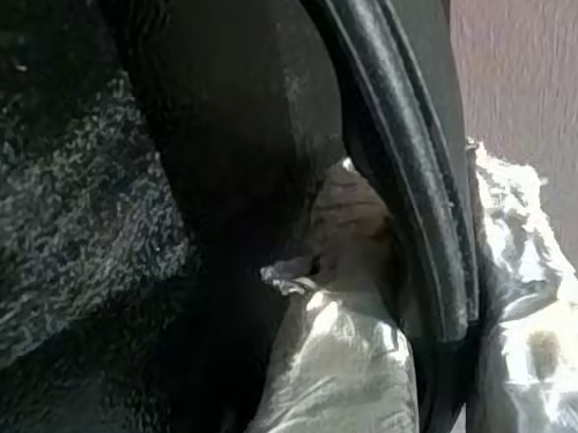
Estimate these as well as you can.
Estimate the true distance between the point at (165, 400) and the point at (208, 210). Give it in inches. ~1.1 inches
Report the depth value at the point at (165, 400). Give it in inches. ~4.4 inches
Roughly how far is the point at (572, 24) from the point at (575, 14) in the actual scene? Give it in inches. ~0.2 inches
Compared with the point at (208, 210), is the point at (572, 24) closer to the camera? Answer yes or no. no
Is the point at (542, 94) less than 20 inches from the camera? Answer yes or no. yes
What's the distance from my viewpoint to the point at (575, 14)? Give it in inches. ~10.1 inches
